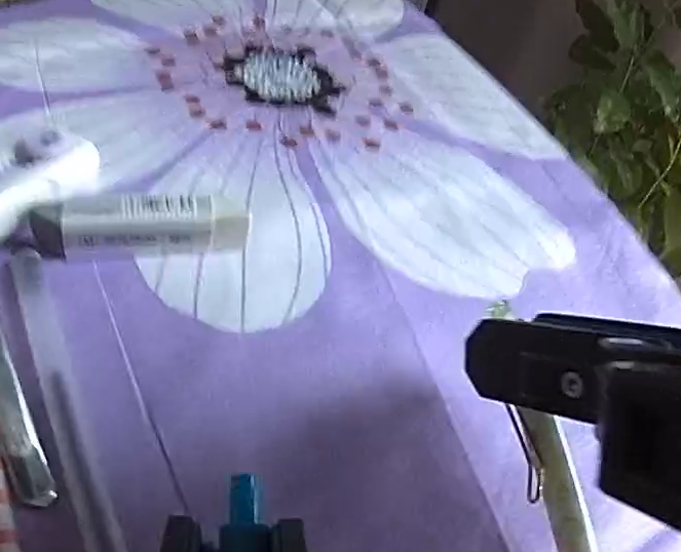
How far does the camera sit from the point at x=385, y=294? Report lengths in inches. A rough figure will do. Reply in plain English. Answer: The distance from the camera to the point at x=385, y=294 is 8 inches.
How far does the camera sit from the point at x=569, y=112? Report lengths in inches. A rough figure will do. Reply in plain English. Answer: The distance from the camera to the point at x=569, y=112 is 19 inches.
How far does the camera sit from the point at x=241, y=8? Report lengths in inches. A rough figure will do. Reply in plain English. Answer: The distance from the camera to the point at x=241, y=8 is 11 inches.
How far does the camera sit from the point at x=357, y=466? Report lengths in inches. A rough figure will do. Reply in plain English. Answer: The distance from the camera to the point at x=357, y=466 is 6 inches.
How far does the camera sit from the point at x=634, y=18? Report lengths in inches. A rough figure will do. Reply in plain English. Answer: The distance from the camera to the point at x=634, y=18 is 17 inches.
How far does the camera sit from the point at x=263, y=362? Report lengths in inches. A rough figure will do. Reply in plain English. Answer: The distance from the camera to the point at x=263, y=362 is 7 inches.
